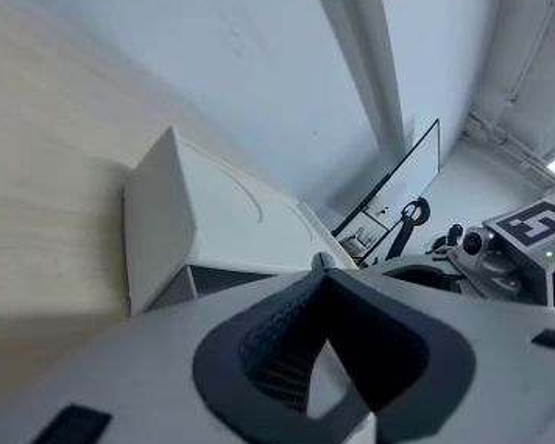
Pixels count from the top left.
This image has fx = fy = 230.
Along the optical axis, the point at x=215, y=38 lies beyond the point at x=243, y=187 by 29 centimeters.
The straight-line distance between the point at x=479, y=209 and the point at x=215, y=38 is 431 centimeters.
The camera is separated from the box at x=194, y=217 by 14 centimeters.
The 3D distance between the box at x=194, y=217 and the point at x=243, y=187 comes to 14 centimeters.
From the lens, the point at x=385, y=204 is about 174 centimeters away.
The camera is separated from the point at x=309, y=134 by 117 centimeters.
